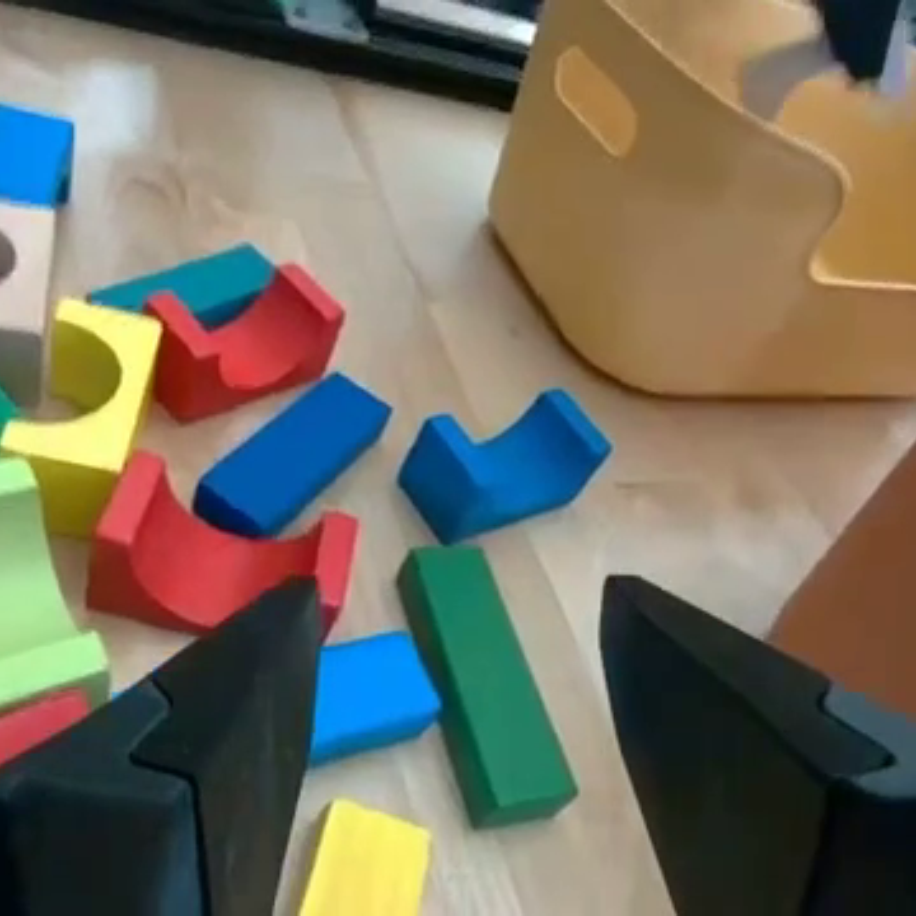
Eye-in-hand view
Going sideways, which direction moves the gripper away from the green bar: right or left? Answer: left
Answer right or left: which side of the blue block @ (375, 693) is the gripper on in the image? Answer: right
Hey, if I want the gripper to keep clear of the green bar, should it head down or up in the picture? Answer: up
